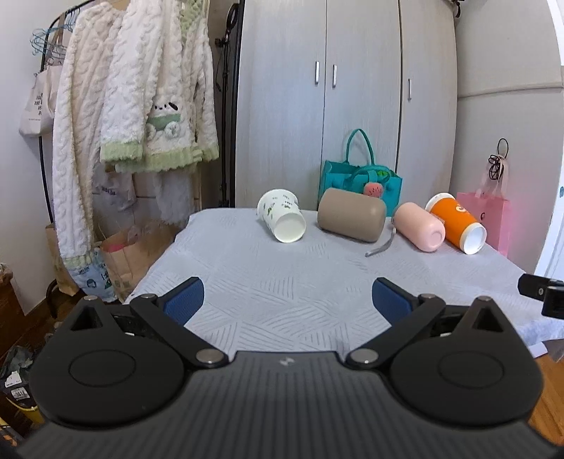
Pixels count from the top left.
- Which is the far one, the spot at x=248, y=273 or the spot at x=283, y=160?
- The spot at x=283, y=160.
- Please report the distance between the lens and the spot at x=386, y=108. [m]
- 0.999 m.
- is the spot at x=476, y=132 more distant from the lens than the spot at x=503, y=269
Return a boolean.
- True
- Let me know the depth of the spot at x=505, y=263. [m]
- 0.358 m.
- Give me the direct distance from the spot at x=476, y=132 to the spot at x=272, y=160. [m]
- 0.960 m.
